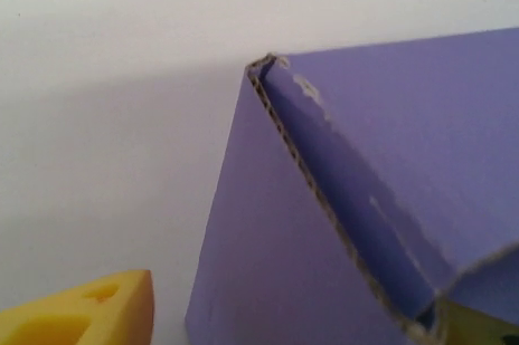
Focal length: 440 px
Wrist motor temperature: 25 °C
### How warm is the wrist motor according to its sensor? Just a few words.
25 °C

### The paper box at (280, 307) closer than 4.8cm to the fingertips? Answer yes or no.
yes

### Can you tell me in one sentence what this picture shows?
A close view of a purple cardboard box with worn, exposed edges on a pale surface, with part of a yellow gripper finger in the lower left.

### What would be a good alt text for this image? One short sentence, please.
A yellow gripper finger near the scuffed corner of a purple cardboard box.

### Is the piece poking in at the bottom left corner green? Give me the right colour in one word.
Yellow

